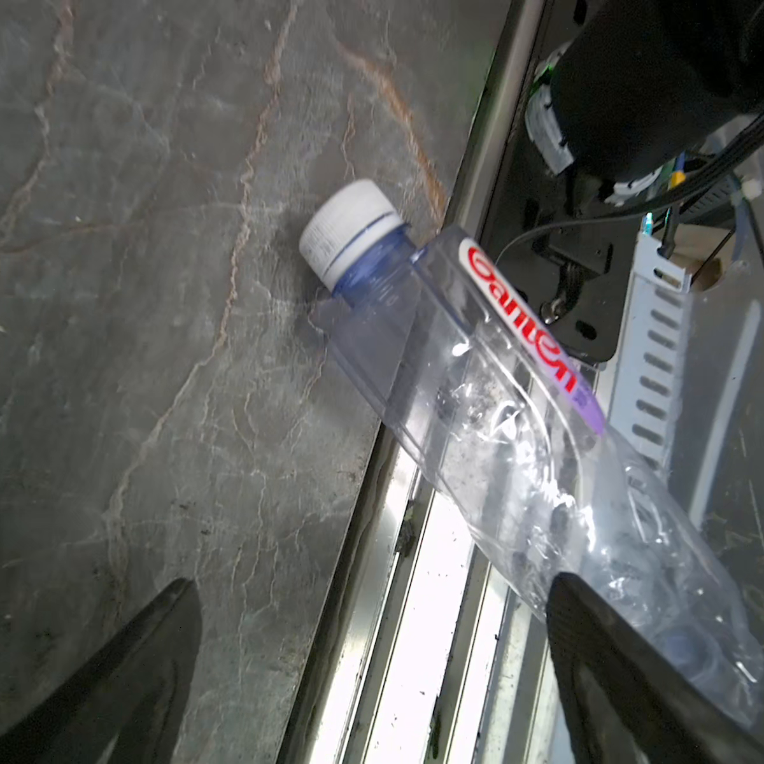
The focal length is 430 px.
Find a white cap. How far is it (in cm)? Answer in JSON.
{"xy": [358, 216], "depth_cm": 14.3}
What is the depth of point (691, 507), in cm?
19.5
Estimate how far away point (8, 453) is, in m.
0.129
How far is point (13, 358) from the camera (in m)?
0.133
